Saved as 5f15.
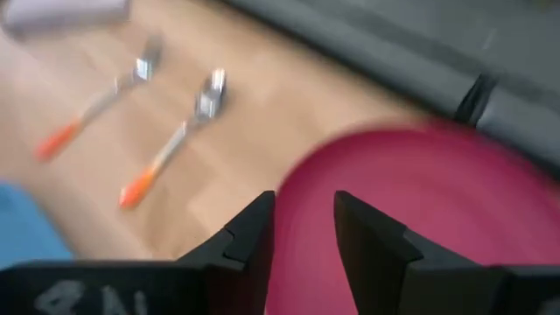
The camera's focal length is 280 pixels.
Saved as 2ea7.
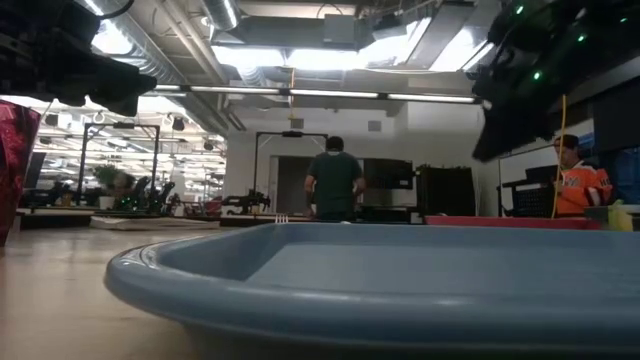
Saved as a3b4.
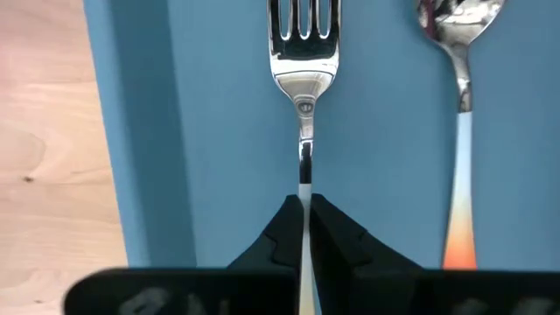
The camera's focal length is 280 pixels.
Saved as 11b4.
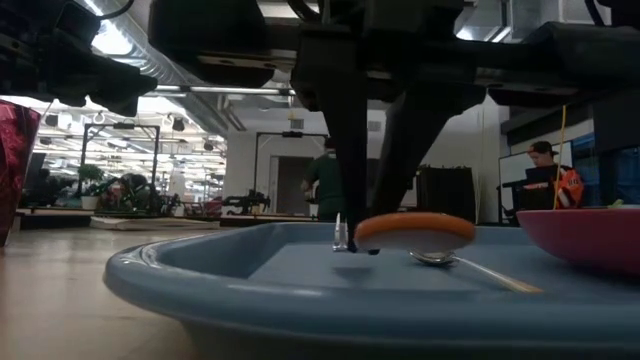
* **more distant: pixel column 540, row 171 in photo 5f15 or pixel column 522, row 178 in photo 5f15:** Pixel column 540, row 171 in photo 5f15.
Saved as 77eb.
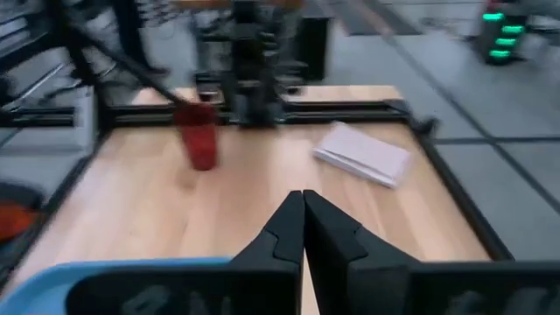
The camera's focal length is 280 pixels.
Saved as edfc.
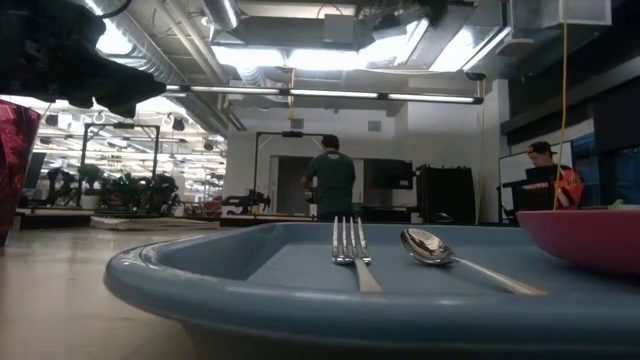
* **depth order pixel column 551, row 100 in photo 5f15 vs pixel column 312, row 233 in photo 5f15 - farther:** Pixel column 551, row 100 in photo 5f15.
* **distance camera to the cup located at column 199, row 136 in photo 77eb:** 52.9 cm.
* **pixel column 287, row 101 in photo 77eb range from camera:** 76.9 cm.
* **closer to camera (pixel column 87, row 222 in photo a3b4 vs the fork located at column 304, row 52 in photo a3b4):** The fork located at column 304, row 52 in photo a3b4.
